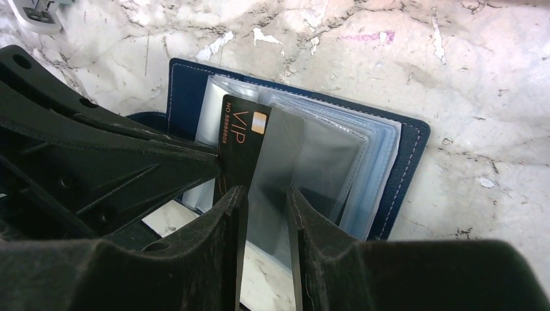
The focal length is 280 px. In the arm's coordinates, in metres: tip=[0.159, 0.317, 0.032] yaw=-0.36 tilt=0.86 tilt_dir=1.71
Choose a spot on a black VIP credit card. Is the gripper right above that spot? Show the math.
Black VIP credit card: pixel (245, 115)
Going straight down, the gripper lands at: (277, 187)
Error right in the image ≈ -0.020 m
Error up in the image ≈ 0.041 m
Image right, in the arm's axes = (cos(yaw), sin(yaw)) = (cos(-0.36), sin(-0.36)) = (0.936, -0.352)
Image up, in the arm's axes = (-sin(yaw), cos(yaw)) = (0.352, 0.936)
Move = error right × image right + error up × image up = -0.020 × (0.936, -0.352) + 0.041 × (0.352, 0.936) = (-0.004, 0.045) m
New position = tip + move = (0.159, 0.317) + (-0.004, 0.045) = (0.155, 0.362) m
Distance to move = √((-0.004)² + 0.045²) = 0.045 m
Lined up (within 0.02 m)? 0.045 ≥ 0.02, so no
